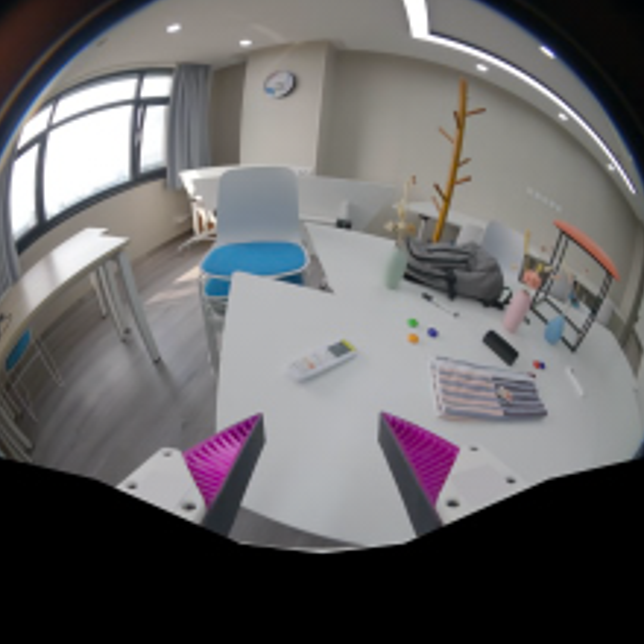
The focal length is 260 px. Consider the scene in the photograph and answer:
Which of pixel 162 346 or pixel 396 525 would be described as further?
pixel 162 346

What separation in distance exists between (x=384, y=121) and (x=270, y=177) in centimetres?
194.3

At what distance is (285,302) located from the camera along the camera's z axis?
72.7 cm

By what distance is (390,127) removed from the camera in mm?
2048

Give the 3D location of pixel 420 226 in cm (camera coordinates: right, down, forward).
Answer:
(99.0, -96.0, 233.2)

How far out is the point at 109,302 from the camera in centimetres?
130.3

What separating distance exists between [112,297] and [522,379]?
7.346 ft

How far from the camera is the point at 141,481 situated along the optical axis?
6.5 centimetres

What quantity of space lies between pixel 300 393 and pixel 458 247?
0.808 meters

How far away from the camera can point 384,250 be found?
114.0 centimetres

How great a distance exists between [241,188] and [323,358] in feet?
3.218

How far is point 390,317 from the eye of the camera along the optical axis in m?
0.726

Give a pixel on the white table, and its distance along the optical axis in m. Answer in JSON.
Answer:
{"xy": [346, 405], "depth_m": 0.480}

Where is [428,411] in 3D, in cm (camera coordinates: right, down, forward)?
(22.2, 18.5, 47.7)

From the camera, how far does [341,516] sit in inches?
12.06

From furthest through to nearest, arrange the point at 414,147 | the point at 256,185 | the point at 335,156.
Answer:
1. the point at 335,156
2. the point at 414,147
3. the point at 256,185

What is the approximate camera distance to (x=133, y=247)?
2.184m
